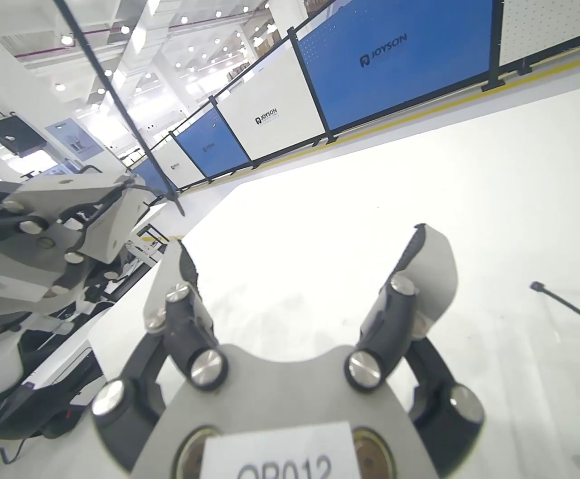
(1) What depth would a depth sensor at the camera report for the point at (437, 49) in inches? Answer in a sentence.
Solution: It's 47.3 inches away.
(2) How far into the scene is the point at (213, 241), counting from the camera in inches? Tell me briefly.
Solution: Maybe 18.3 inches.
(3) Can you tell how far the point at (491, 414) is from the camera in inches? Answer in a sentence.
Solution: It's about 4.8 inches away.
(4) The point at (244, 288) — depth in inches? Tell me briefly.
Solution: Somewhere near 12.4 inches.
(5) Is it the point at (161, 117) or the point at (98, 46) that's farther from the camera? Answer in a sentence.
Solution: The point at (161, 117) is further away.
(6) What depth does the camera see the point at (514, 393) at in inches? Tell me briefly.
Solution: Around 4.9 inches.
